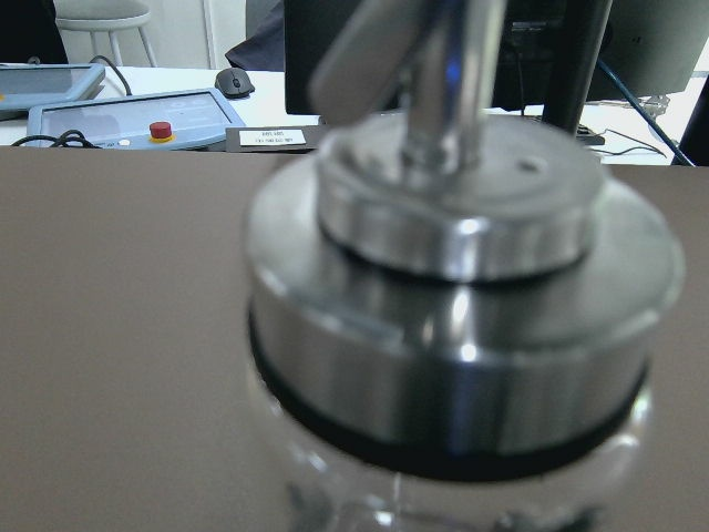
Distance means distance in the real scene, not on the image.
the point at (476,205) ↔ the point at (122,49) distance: 2.168 metres
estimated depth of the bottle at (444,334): 0.246 metres
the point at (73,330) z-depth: 0.299 metres
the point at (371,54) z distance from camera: 0.234 metres
